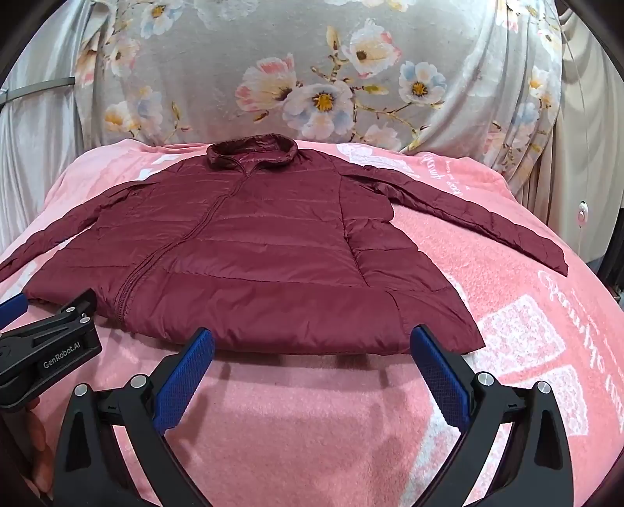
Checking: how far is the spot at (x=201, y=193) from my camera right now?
Its depth is about 37.1 centimeters.
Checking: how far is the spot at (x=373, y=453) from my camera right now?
Its depth is about 10.1 centimeters.
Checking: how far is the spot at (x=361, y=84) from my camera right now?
Its depth is about 57.2 centimeters.
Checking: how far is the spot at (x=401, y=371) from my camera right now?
Its depth is about 14.7 centimeters.
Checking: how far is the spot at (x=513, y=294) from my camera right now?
Its depth is about 20.9 centimeters.
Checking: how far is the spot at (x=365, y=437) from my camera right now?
Its depth is about 11.0 centimeters.
